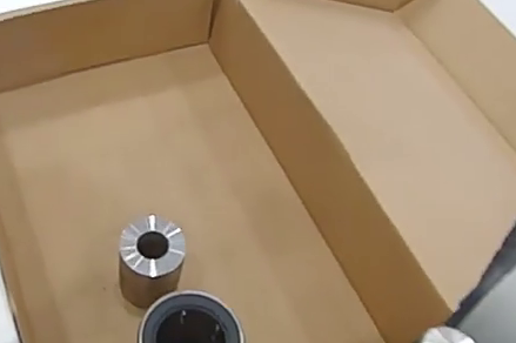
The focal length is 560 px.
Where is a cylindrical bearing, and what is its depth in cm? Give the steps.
Location: (151, 246)
Endpoints: (119, 260), (182, 260)
Apparent span = 182 - 119 = 63 px
True span ≈ 3.5 cm
Distance from the camera = focal length × true span / apparent span = 560 × 3.5 / 63 = 31.1 cm
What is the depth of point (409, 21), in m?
0.52
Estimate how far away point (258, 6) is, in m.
0.41
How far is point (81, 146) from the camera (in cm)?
40.9
